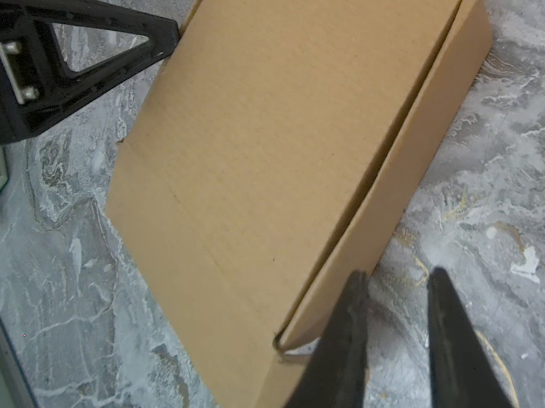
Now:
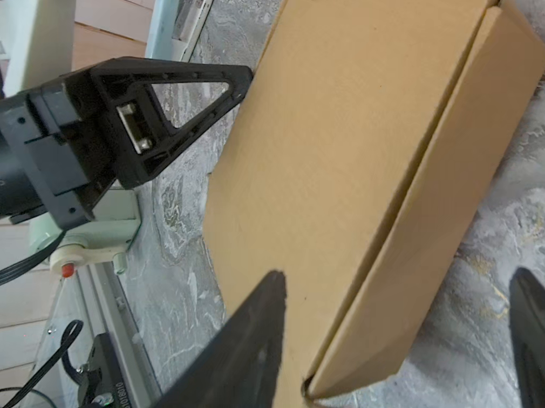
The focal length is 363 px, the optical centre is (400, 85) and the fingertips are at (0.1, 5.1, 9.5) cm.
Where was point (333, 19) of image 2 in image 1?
out of view
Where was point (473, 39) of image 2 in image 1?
[452, 21]
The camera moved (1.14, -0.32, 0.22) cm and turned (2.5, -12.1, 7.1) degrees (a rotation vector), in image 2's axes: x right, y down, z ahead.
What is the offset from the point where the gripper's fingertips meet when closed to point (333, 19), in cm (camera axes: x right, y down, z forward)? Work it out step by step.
Same point in image 1: out of view, so can't triangulate
Estimated depth ~ 18.3 cm
Right of the camera ~ -3.4 cm
Down from the camera ~ -3.1 cm
From the fingertips = (right, down, depth) - fingertips = (-3.4, -3.1, 18.3) - (0.1, 5.1, 9.5) = (-3.5, -8.2, 8.8) cm
Would closing now pinch that exact spot? no
